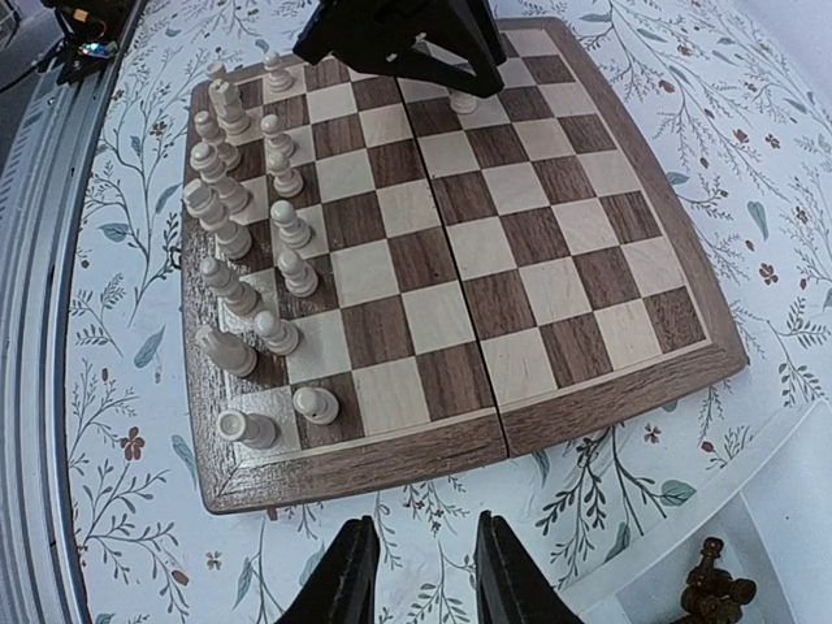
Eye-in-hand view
> What's the approach distance from the fingertips to the small cream wooden pawn near x=316, y=403? (in inches) Reply in plain English.
Measured along the approach axis, the fingertips are short of the small cream wooden pawn near x=316, y=403 by 3.0in.
> Q: fingertip offset to the board near x=518, y=298 in gripper frame? (in inches) Reply in plain English.
The arm brings its fingertips to the board near x=518, y=298 by translating the gripper 1.8in to the right, 0.2in up and 5.0in forward.
> State whether the small cream wooden pawn near x=316, y=403 appears left or right of the gripper. Reply in plain English.
To reach the small cream wooden pawn near x=316, y=403, the hand has to go left.
